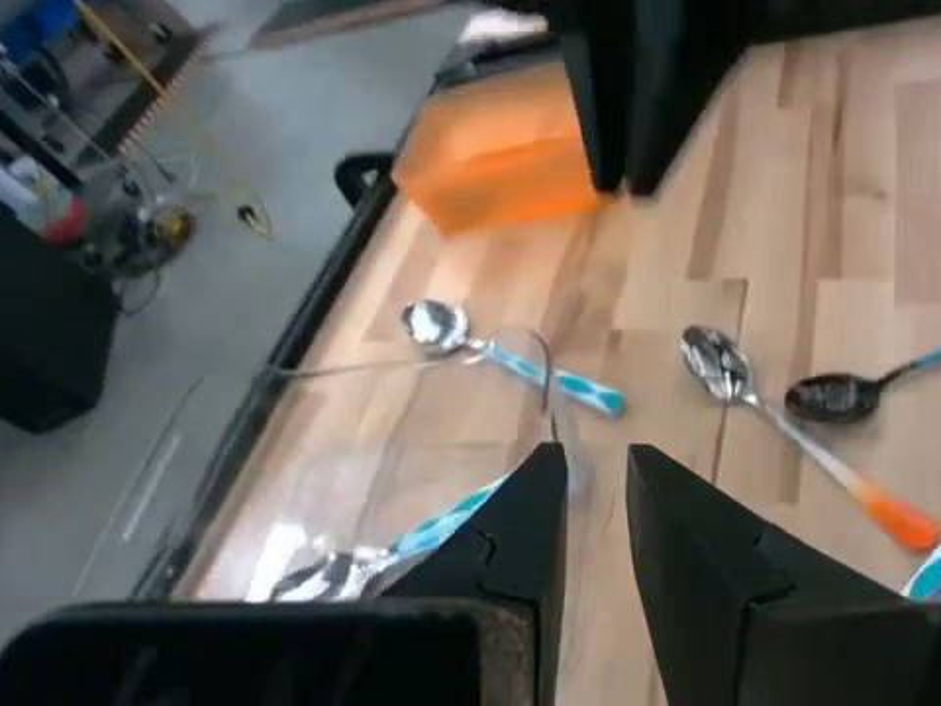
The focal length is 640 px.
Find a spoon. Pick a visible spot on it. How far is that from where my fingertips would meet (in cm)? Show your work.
Where the fingertips would meet: at (597, 470), depth ≈ 11.0 cm
Spoon: at (718, 363), depth ≈ 38.6 cm
Ahead = object depth − fingertip depth = 38.6 − 11.0 = 27.6 cm
Right of the fingertips ≈ 9.9 cm
Down from the fingertips ≈ -1.6 cm
Distance = √(ahead² + right² + down²) = √(27.6² + 9.9² + (-1.6)²) = 29.4 cm
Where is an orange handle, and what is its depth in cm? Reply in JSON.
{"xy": [906, 522], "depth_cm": 30.6}
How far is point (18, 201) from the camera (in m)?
3.033
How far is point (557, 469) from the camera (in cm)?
9.3
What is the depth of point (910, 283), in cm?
38.3
